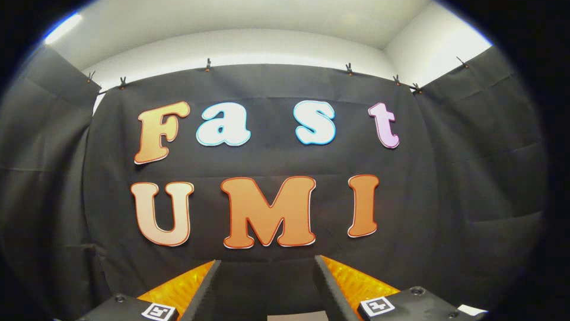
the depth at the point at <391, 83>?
112.6 centimeters from the camera.
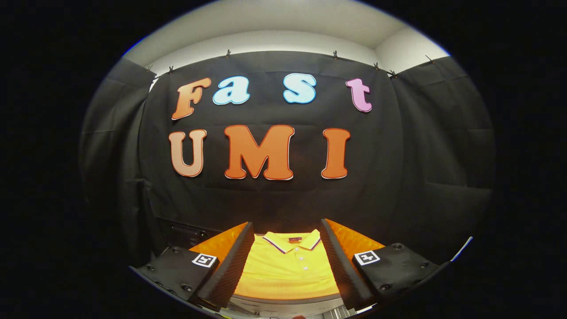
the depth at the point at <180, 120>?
69.8 centimeters from the camera.
